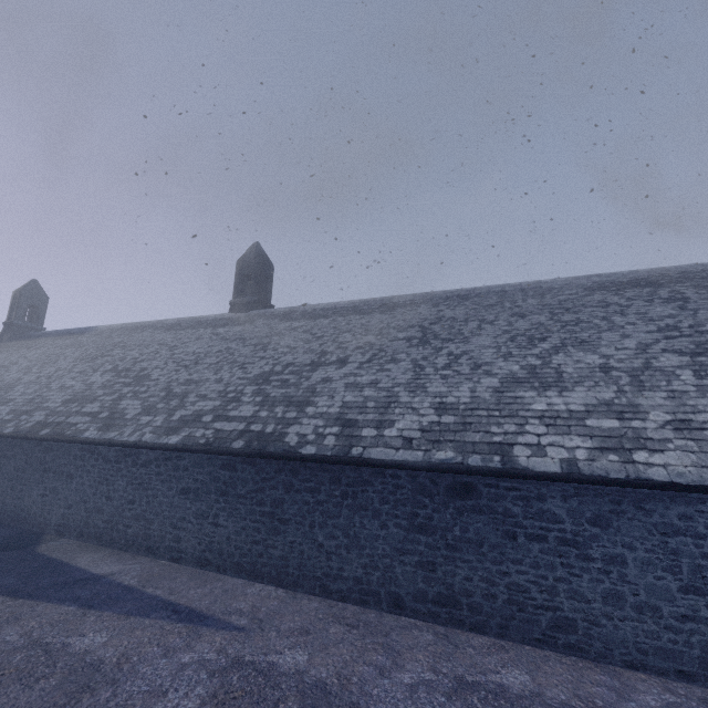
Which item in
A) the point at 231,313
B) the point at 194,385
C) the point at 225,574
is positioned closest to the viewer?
the point at 225,574

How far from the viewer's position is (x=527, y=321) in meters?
10.9

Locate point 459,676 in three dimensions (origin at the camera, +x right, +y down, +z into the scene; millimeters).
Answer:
(1559, 4758, 5223)

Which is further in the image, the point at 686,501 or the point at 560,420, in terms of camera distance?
the point at 560,420

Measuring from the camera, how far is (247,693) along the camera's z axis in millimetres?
4754

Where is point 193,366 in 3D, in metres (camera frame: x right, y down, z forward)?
(-6.34, 0.50, 13.95)

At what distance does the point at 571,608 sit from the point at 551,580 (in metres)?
0.47

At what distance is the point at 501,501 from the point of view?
6602mm

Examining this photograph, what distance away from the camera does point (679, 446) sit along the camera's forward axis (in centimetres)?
614

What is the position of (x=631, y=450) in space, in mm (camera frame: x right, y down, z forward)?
(4914, 1716, 6277)

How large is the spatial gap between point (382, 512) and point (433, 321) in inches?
284

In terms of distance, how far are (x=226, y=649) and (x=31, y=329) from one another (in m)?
29.2

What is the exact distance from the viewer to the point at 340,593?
7336 mm

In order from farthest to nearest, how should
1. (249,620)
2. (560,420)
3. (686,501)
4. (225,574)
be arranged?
(225,574)
(560,420)
(249,620)
(686,501)

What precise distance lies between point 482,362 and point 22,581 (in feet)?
38.8

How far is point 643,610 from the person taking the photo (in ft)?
18.4

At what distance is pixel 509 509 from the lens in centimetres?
653

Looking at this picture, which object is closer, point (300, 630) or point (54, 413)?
point (300, 630)

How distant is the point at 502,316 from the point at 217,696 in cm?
1120

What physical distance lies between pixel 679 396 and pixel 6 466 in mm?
19512

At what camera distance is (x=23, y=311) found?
2480 centimetres

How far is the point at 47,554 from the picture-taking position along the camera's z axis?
921 centimetres

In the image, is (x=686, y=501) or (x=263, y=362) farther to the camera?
(x=263, y=362)
